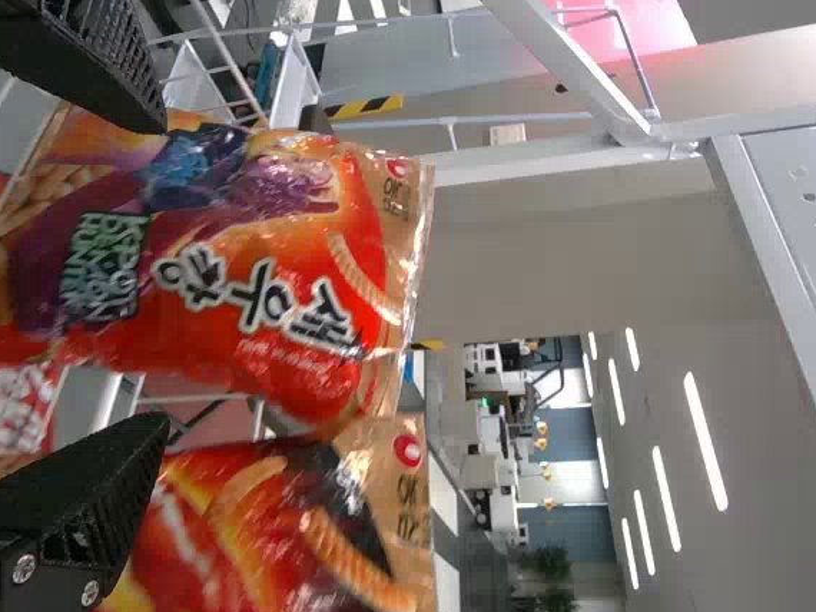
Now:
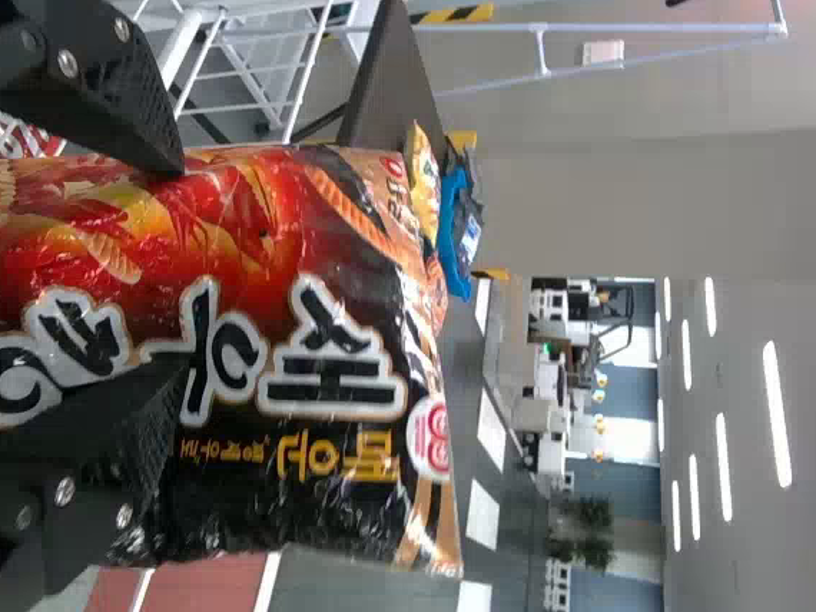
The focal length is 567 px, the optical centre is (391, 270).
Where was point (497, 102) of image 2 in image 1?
hidden
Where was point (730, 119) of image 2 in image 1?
[625, 188]
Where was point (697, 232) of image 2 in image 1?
[611, 288]
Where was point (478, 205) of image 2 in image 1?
hidden
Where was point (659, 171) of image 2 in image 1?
[570, 237]
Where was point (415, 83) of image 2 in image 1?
hidden
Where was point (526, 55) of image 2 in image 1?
[438, 141]
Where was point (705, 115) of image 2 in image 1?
[603, 186]
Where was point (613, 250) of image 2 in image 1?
[538, 310]
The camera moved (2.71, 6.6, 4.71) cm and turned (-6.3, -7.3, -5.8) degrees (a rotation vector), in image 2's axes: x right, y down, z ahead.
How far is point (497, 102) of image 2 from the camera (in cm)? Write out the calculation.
Same point in image 1: hidden, so can't triangulate
Depth: about 176.8 cm
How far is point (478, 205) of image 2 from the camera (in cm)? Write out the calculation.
Same point in image 1: hidden, so can't triangulate
Depth: about 159.2 cm
